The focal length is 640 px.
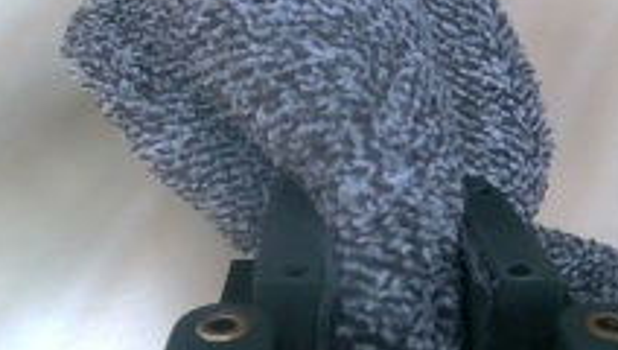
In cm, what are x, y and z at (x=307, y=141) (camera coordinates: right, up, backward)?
(0.0, 0.5, -8.6)

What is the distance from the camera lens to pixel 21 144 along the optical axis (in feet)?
0.541

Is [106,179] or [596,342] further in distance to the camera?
[106,179]

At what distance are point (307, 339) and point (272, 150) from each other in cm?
2.9

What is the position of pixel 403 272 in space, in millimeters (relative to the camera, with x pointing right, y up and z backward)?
(12, -12, -79)

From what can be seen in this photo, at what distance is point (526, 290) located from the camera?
0.226 ft

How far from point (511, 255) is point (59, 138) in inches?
5.15

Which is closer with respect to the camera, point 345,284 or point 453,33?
point 345,284

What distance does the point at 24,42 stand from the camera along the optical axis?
0.586 ft

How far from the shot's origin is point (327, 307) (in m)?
0.076

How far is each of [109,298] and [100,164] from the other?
0.036 metres

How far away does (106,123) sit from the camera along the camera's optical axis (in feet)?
0.566

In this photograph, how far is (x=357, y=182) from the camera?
8.4 centimetres

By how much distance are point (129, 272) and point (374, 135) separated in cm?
9.2

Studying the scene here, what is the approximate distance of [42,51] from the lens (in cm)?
17.8

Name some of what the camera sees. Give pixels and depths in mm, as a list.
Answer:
- grey knitted sock (345, 100): 88 mm

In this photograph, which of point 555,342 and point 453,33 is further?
point 453,33

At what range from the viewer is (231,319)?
0.228 feet
